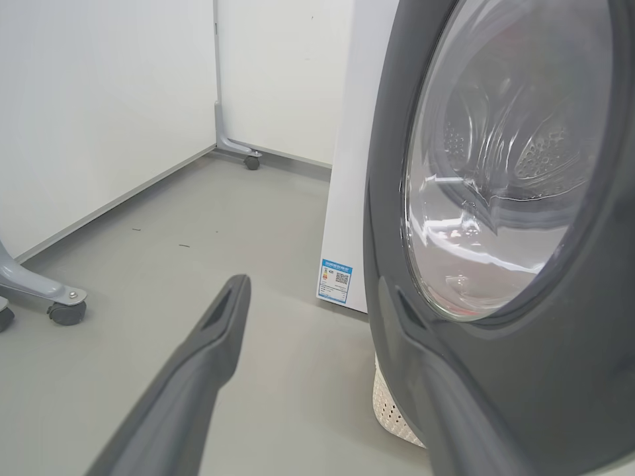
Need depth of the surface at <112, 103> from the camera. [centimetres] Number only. 77.9
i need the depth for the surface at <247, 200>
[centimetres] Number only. 101.0
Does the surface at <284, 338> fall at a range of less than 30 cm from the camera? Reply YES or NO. NO.
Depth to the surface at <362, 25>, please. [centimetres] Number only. 38.6
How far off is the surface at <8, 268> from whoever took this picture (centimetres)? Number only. 58.6
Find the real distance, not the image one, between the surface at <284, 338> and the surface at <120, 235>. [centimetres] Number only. 47.7
